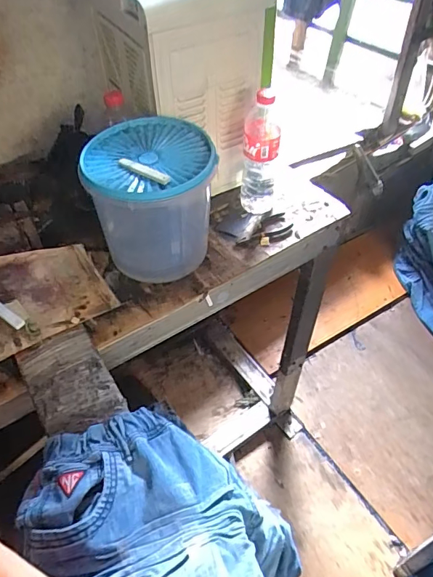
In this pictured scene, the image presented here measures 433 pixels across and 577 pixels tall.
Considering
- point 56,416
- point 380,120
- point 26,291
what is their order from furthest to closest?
point 380,120, point 26,291, point 56,416

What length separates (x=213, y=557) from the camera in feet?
1.43

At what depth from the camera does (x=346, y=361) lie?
5.299 feet

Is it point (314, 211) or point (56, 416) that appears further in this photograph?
point (314, 211)

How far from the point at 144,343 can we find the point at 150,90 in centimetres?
40.2

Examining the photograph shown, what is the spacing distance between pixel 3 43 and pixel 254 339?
1.18 metres

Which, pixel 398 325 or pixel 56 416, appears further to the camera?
pixel 398 325

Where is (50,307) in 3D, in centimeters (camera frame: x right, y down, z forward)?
(-23.0, 2.7, 62.8)

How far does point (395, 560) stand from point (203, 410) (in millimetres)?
678

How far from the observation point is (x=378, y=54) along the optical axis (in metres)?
2.01

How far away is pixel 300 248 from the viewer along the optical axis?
33.07 inches

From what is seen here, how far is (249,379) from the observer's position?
4.903 ft

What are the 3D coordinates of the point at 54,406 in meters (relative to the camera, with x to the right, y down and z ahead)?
(-0.196, 0.142, 0.546)

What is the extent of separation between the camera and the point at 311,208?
0.87m

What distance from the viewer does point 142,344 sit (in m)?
0.74

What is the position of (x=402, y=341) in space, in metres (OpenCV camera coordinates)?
(0.705, 0.202, 1.712)

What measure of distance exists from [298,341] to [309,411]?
411mm

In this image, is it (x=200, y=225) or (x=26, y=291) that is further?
(x=200, y=225)

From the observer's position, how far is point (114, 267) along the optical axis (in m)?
0.74

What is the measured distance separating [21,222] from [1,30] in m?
0.34

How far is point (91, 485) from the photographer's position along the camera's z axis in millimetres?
458

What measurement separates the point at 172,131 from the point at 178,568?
0.56 metres

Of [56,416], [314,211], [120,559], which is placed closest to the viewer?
[120,559]
